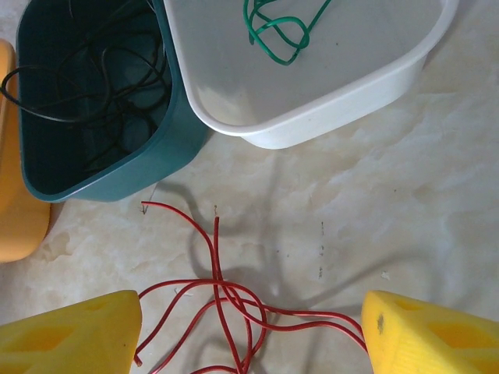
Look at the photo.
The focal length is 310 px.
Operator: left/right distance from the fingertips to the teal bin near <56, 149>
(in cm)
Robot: left 18.1 cm
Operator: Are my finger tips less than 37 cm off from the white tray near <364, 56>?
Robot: yes
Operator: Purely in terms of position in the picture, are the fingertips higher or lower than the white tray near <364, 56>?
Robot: lower
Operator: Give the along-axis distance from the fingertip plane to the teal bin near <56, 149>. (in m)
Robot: 0.206 m
